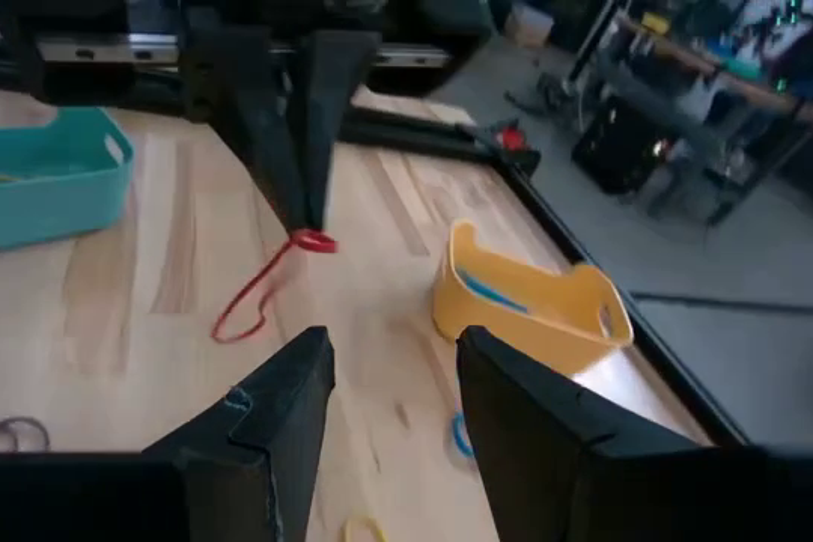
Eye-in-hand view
Q1. Can you tell me the distance from the gripper's fingers to the teal basket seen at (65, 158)? Report lengths in inches.
A1. 16 inches

